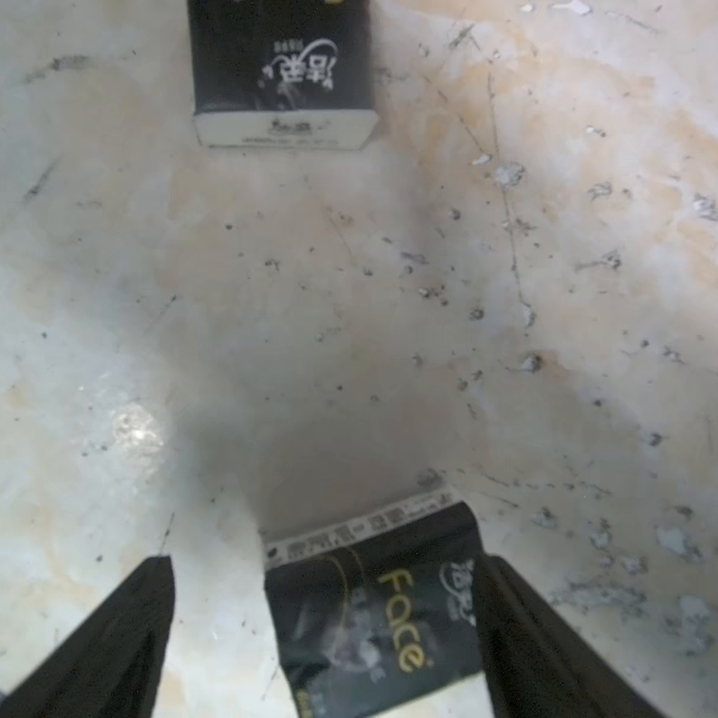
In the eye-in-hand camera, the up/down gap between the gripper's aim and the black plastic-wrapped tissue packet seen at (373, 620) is 20mm down.
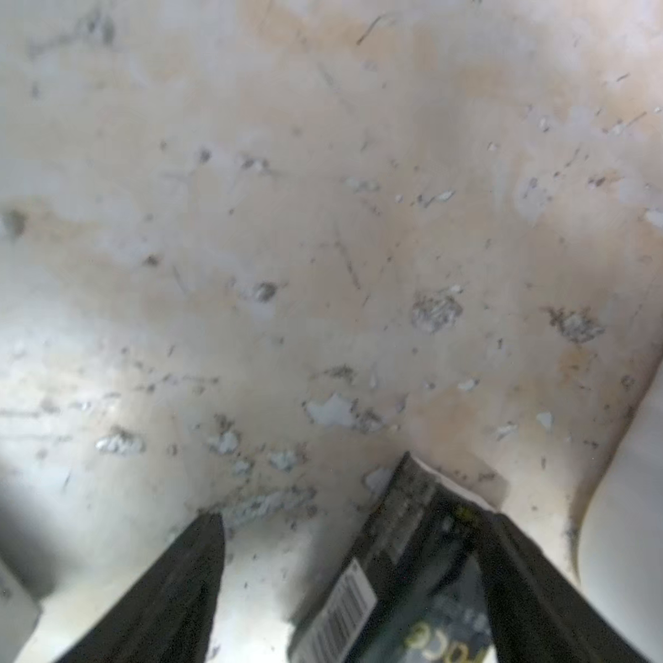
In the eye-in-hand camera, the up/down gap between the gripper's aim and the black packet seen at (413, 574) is 3mm down.
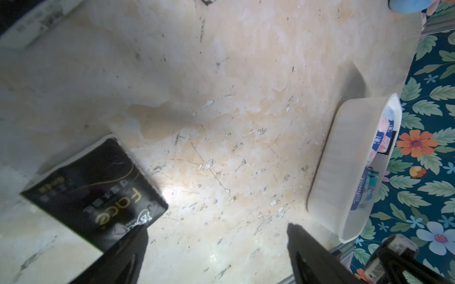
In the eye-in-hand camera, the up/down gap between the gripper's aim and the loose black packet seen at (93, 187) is 27mm up.
